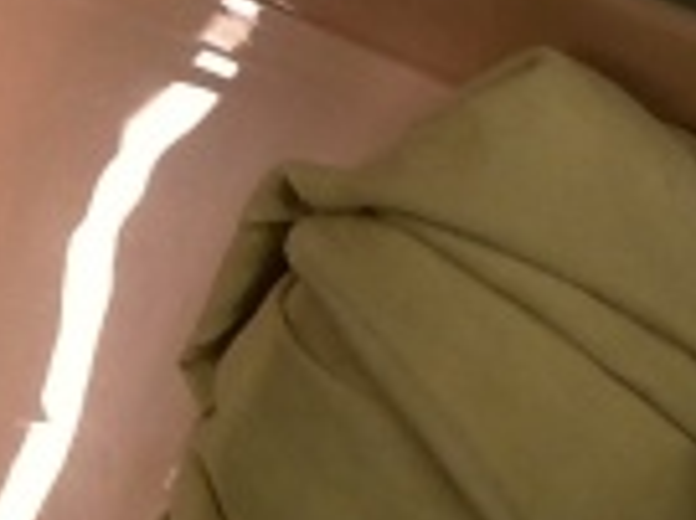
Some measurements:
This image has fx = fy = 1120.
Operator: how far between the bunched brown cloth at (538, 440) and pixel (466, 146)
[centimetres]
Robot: Around 3.6 centimetres
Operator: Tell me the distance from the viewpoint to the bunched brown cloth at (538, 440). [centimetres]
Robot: Around 13.0 centimetres
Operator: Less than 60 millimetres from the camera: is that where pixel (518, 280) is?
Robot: No
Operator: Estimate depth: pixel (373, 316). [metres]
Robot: Around 0.137 metres
